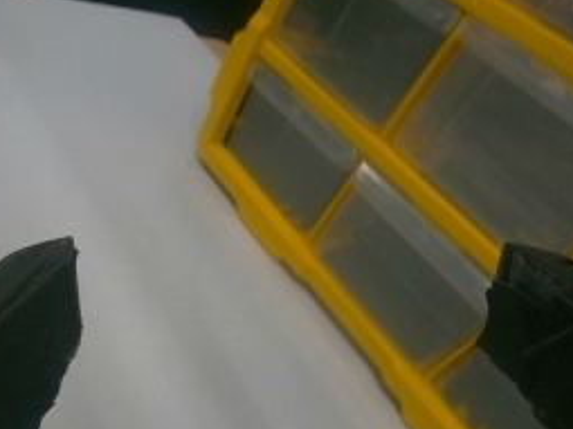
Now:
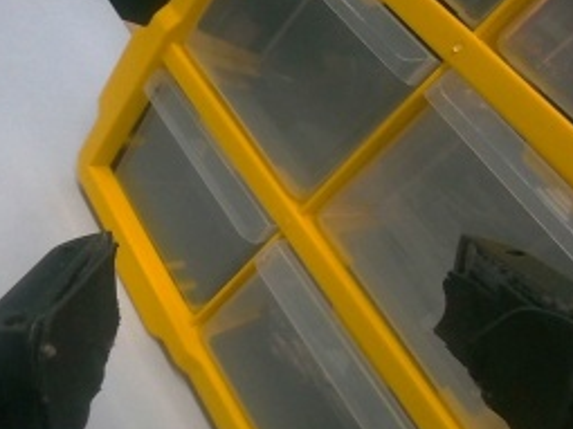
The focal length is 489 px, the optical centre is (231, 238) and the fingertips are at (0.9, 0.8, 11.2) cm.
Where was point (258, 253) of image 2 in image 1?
[352, 175]
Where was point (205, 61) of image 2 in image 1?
[291, 47]
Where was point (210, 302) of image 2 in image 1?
[317, 224]
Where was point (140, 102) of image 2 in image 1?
[244, 87]
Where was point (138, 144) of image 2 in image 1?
[242, 123]
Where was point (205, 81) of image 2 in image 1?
[293, 62]
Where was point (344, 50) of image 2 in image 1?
[394, 20]
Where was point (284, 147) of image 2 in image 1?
[359, 96]
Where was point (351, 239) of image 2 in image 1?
[421, 152]
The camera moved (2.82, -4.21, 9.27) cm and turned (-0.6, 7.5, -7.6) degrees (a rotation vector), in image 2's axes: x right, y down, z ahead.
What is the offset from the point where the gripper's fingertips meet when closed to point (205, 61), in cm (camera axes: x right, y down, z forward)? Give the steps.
Match in image 1: (291, 47)
Lens distortion: small
With the camera's turn undone = (291, 47) rotated by (0.6, -7.5, 7.6) degrees = (252, 49)
Disparity in x = 252 - 205 = 47 px
Pixels from centre = 252 - 231 = 21 px
Depth = (focal length * move right - pixels from centre * move ahead) / disparity = (489 * 2.82 - 21 * 9.27) / 47 = (1378.98 - 194.67) / 47 = 1184.31 / 47 = 25.2 cm
Right of the camera = (x - centre x) * depth / focal length = (205 - 231) * 25.2 / 489 = -1.3 cm
Down from the camera = (y - centre y) * depth / focal length = (61 - 238) * 25.2 / 489 = -9.1 cm
Offset = (right, down, depth) - fingertips = (-1.3, -9.1, 25.2) - (0.9, 0.8, 11.2) = (-2.2, -9.9, 14.0) cm
If I closed now, would that point be between the fingertips? no
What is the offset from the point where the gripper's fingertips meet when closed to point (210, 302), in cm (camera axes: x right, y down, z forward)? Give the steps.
Match in image 1: (317, 224)
Lens distortion: small
With the camera's turn undone = (317, 224) rotated by (0.6, -7.5, 7.6) degrees = (254, 226)
Disparity in y = 226 - 302 = -76 px
Pixels from centre = 226 - 238 = -12 px
Depth = (focal length * move down - pixels from centre * move ahead) / disparity = (489 * (-4.21) - (-12) * 9.27) / (-76) = (-2058.69 - (-111.24)) / (-76) = -1947.45 / (-76) = 25.6 cm
Right of the camera = (x - centre x) * depth / focal length = (210 - 231) * 25.6 / 489 = -1.1 cm
Down from the camera = (y - centre y) * depth / focal length = (302 - 238) * 25.6 / 489 = 3.4 cm
Offset = (right, down, depth) - fingertips = (-1.1, 3.4, 25.6) - (0.9, 0.8, 11.2) = (-2.0, 2.6, 14.4) cm
If I closed now, would that point be between the fingertips? no
